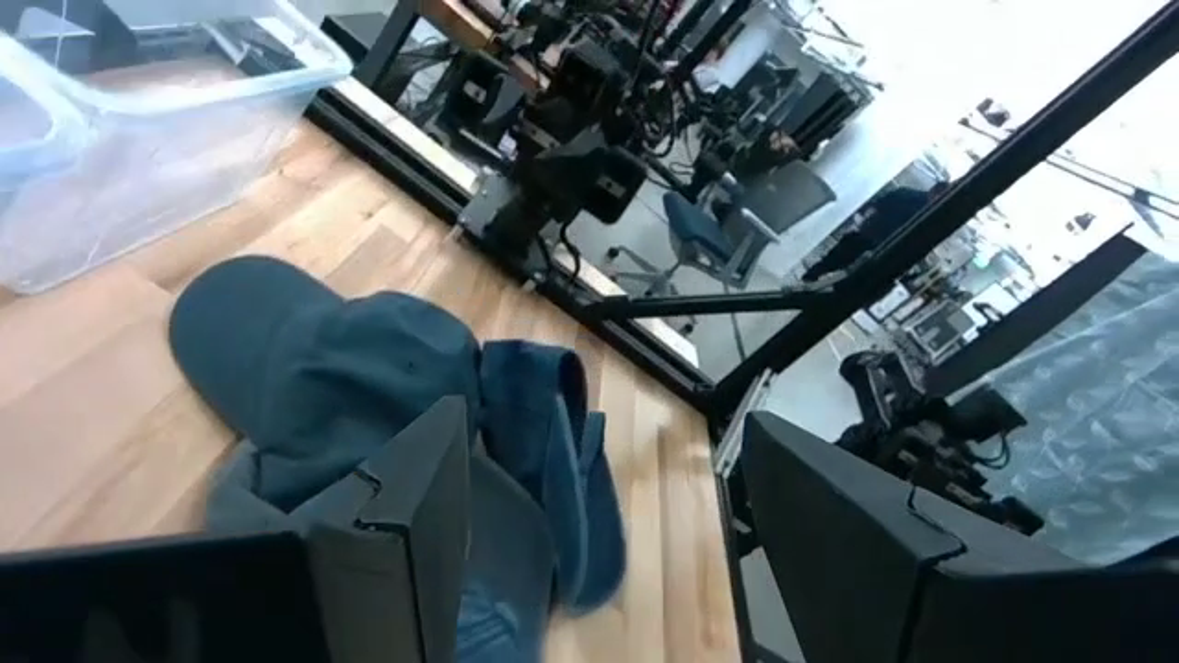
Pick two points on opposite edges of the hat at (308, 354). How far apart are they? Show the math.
Real size ≈ 13.8 cm
Endpoints: (214, 410), (409, 296)
Size in pixels = √((409 − 214)² + (410 − 296)²) = 226 px
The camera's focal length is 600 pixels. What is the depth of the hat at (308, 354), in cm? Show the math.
Depth = focal length × real size / size in pixels = 600 × 13.8 / 226 = 36.6 cm
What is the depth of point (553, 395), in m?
0.418
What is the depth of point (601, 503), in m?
0.509
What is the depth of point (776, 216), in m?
3.473
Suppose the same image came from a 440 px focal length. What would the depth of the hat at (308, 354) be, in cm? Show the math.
Depth = focal length × real size / size in pixels = 440 × 13.8 / 226 = 26.9 cm
